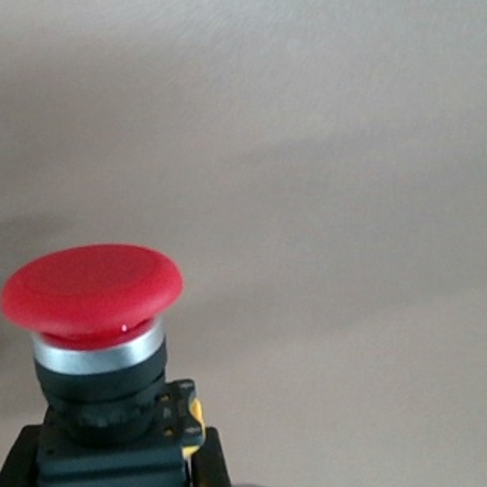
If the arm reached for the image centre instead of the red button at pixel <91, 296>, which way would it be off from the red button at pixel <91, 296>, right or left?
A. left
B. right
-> B
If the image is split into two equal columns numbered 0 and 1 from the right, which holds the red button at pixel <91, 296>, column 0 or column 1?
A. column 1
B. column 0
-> A
